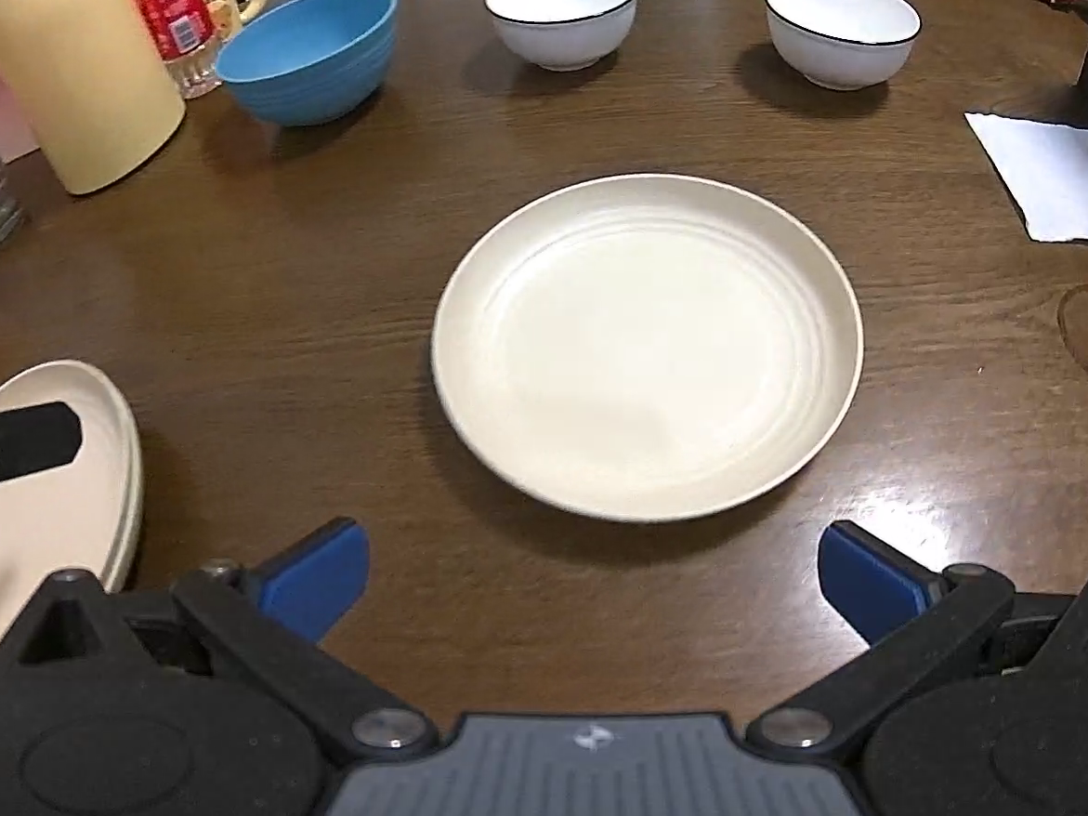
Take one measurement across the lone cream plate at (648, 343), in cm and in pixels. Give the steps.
Real size ≈ 19.8 cm
Opposite edges: (430, 348), (863, 348)
Apparent size = 863 − 430 = 433 px
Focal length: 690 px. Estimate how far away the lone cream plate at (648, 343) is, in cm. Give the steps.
Depth = focal length × real size ÷ apparent size = 690 × 19.8 ÷ 433 = 31.6 cm
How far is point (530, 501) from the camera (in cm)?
29.8
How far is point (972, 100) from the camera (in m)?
0.457
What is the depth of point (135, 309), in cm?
39.3
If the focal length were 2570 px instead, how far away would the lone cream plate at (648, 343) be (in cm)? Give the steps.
Depth = focal length × real size ÷ apparent size = 2570 × 19.8 ÷ 433 = 117.5 cm
